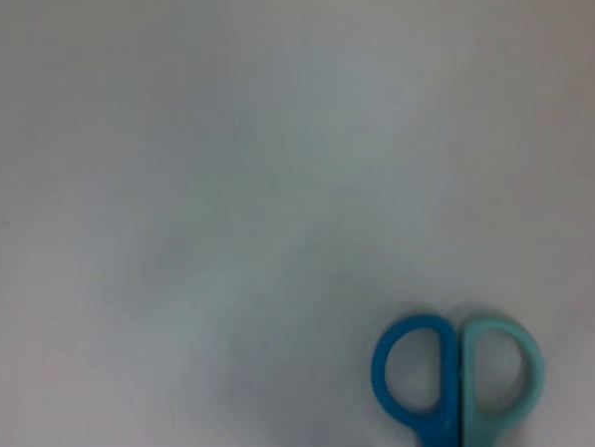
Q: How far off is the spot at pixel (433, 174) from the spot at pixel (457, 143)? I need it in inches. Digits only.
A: 0.5
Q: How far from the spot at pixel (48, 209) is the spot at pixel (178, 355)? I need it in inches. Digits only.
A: 2.5
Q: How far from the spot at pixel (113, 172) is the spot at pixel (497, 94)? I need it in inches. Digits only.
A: 5.0
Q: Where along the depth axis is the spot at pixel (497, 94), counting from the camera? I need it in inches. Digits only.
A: 7.7
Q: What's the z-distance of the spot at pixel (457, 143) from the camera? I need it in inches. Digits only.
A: 7.7
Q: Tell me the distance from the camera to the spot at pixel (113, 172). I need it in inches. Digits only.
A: 7.8
